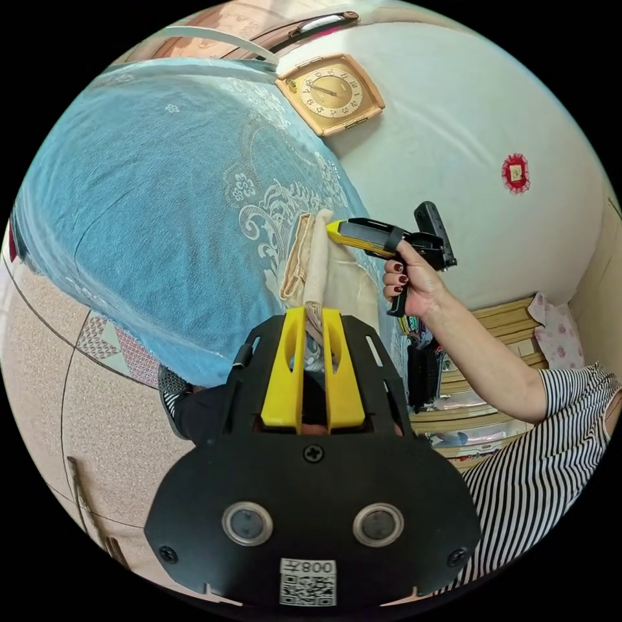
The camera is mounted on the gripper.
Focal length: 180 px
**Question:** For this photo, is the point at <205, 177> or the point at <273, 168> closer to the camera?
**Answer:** the point at <205, 177>

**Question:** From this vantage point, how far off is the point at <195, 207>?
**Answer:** ~0.21 metres

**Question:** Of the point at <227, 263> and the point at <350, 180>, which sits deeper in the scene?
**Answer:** the point at <350, 180>

